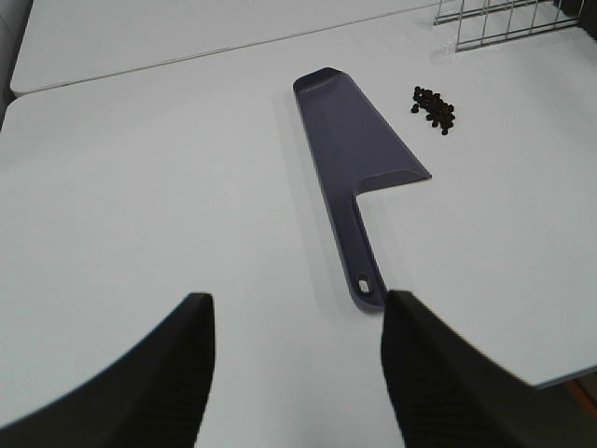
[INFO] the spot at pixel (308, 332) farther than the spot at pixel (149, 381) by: 315 millimeters
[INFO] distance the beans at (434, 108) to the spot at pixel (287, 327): 329 millimeters
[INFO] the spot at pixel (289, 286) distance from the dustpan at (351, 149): 188 millimeters
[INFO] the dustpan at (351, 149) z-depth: 531 millimeters
